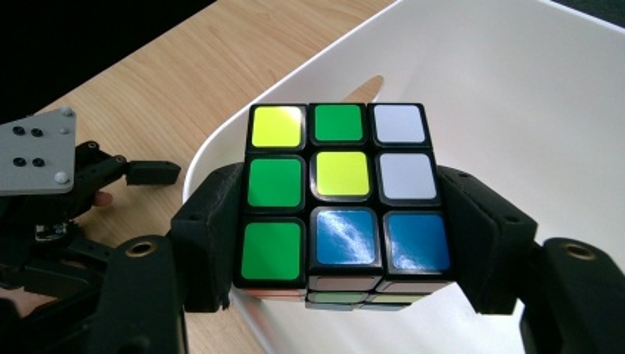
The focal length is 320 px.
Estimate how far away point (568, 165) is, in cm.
17.9
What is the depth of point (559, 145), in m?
0.18
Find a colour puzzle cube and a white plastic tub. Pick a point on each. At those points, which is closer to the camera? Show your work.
Colour puzzle cube: pixel (344, 248), depth ≈ 8.3 cm
White plastic tub: pixel (510, 65), depth ≈ 17.0 cm
Compare the depths: 8.3 < 17.0
Answer: colour puzzle cube
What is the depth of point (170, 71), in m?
0.36
